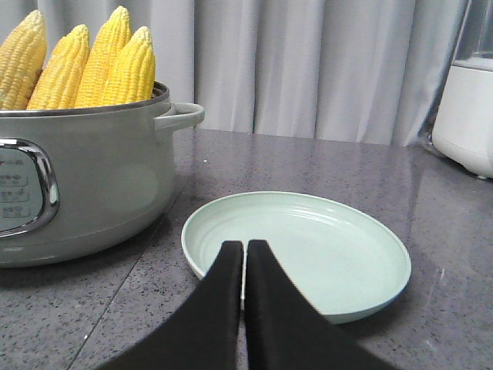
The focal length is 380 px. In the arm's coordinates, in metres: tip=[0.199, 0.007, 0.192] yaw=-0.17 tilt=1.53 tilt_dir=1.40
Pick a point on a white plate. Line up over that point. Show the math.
White plate: at (347, 262)
Spot straight below the gripper: below the picture
Gap right in the picture ~ 0.102 m
Gap up in the picture ~ 0.185 m
Picture right, in the arm's axes = (cos(yaw), sin(yaw)) = (cos(-0.17), sin(-0.17)) = (0.986, -0.169)
Picture up, in the arm's axes = (-sin(yaw), cos(yaw)) = (0.169, 0.986)
Move = gap right * picture right + gap up * picture up = 0.102 * (0.986, -0.169) + 0.185 * (0.169, 0.986) = (0.132, 0.165) m
Target = tip + move = (0.199, 0.007) + (0.132, 0.165) = (0.331, 0.172) m
Length of the move = sqrt(0.132**2 + 0.165**2) = 0.211 m
Lined up before moving (within 0.02 m)? 0.211 >= 0.02, so no
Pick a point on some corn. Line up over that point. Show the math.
Corn: at (57, 86)
Spot straight below the gripper: below the picture
Gap right in the picture ~ -0.196 m
Gap up in the picture ~ 0.310 m
Picture right, in the arm's axes = (cos(yaw), sin(yaw)) = (cos(-0.17), sin(-0.17)) = (0.986, -0.169)
Picture up, in the arm's axes = (-sin(yaw), cos(yaw)) = (0.169, 0.986)
Move = gap right * picture right + gap up * picture up = -0.196 * (0.986, -0.169) + 0.310 * (0.169, 0.986) = (-0.141, 0.339) m
Target = tip + move = (0.199, 0.007) + (-0.141, 0.339) = (0.058, 0.346) m
Length of the move = sqrt((-0.141)**2 + 0.339**2) = 0.367 m
Lined up before moving (within 0.02 m)? 0.367 >= 0.02, so no
